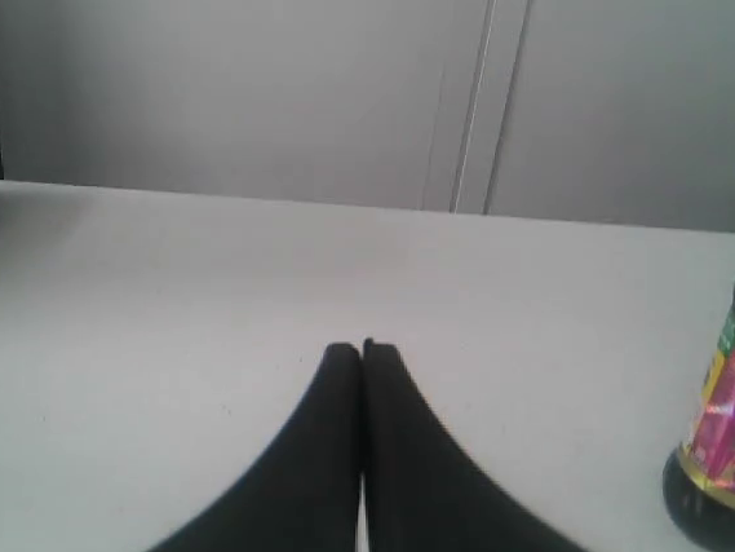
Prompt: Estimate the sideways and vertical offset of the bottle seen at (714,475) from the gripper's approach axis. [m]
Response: Shift 0.190 m right and 0.174 m down.

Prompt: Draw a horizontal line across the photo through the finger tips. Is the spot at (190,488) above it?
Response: No.

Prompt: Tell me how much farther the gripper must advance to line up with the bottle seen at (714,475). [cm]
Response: The bottle seen at (714,475): 17.0 cm.

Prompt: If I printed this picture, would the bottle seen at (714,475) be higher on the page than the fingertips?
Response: No.

